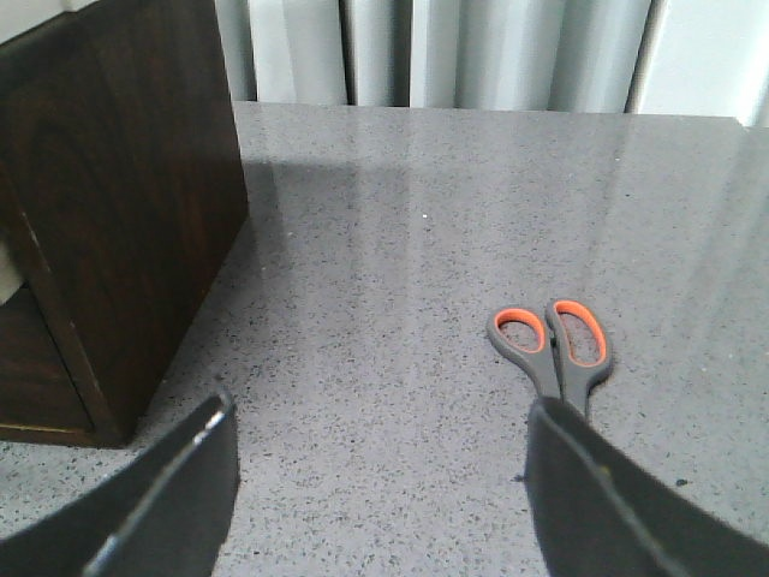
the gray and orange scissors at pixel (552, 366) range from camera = 36 centimetres
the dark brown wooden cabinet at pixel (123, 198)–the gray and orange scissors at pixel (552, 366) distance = 26 centimetres
